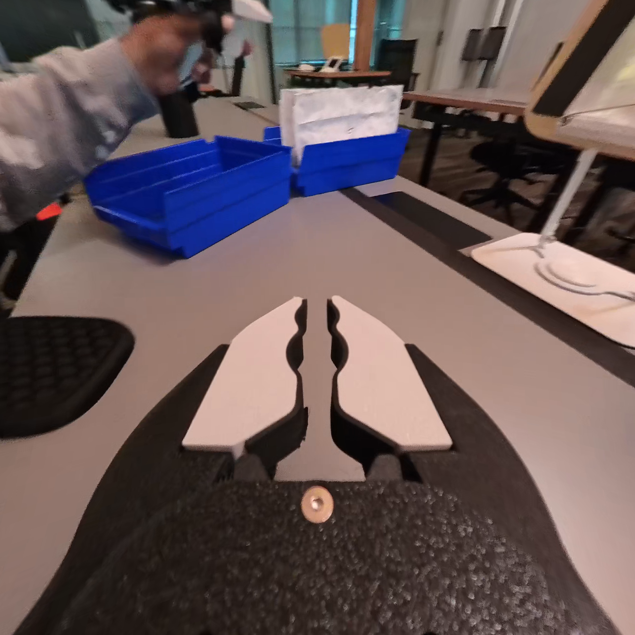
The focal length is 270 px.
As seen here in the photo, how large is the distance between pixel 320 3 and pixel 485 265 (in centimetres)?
684.7

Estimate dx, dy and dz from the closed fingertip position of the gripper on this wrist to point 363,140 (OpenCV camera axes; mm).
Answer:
(99, -367, 422)

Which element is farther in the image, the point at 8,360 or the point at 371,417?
the point at 8,360

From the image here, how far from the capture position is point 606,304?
1.085 ft

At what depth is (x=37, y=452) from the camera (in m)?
0.21

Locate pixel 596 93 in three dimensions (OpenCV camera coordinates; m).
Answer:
(0.305, -0.245, 0.291)

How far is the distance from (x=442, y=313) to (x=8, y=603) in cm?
40.8

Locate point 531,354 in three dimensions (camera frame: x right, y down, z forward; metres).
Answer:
(0.225, 0.038, 0.280)

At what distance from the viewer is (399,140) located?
0.61 meters

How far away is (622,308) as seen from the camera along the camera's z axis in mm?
324

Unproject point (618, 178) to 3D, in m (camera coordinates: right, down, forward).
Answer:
(1.263, -0.581, 1.116)

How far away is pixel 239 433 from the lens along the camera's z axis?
6.6 centimetres

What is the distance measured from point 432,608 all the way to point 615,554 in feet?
0.79

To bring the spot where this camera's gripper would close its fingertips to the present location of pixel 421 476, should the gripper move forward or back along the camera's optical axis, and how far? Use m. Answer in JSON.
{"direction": "back", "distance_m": 0.086}

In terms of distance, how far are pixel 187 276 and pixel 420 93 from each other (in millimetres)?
2226

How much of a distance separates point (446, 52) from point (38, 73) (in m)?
5.42

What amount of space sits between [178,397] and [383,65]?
4736 millimetres

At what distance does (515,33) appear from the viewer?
3549 mm

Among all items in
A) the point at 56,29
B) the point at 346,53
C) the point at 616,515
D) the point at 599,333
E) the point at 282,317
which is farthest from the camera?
the point at 56,29

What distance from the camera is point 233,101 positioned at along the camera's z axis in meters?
1.34

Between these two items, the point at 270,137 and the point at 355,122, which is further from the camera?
the point at 270,137

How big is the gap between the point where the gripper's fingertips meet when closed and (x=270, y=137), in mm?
689

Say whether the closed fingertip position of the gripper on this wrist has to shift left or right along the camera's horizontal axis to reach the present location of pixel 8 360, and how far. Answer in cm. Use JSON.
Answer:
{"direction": "left", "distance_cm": 28.9}

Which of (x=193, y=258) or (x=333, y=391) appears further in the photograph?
(x=193, y=258)

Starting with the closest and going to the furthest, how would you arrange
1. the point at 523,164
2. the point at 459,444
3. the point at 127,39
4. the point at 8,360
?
the point at 459,444 → the point at 8,360 → the point at 127,39 → the point at 523,164

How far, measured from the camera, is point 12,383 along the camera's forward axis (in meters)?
0.23

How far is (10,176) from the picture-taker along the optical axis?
1.065ft
